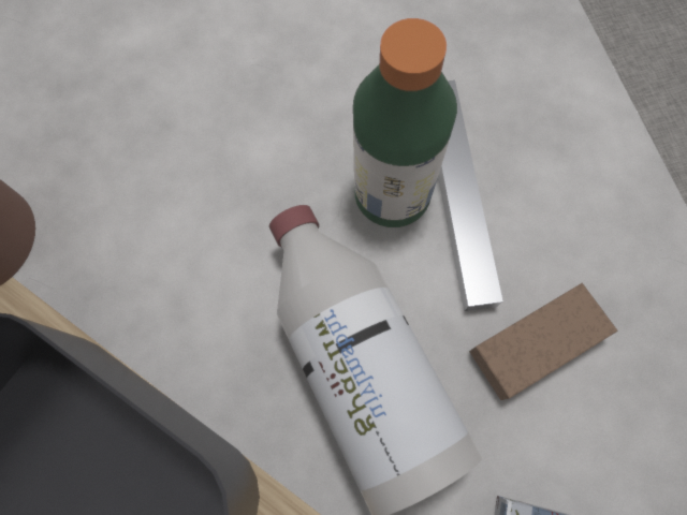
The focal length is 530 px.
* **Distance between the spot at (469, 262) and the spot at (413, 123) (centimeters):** 12.2
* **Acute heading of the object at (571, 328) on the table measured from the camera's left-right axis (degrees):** 30
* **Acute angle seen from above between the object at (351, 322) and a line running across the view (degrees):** 63
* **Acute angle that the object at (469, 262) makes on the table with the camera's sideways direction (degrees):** 83
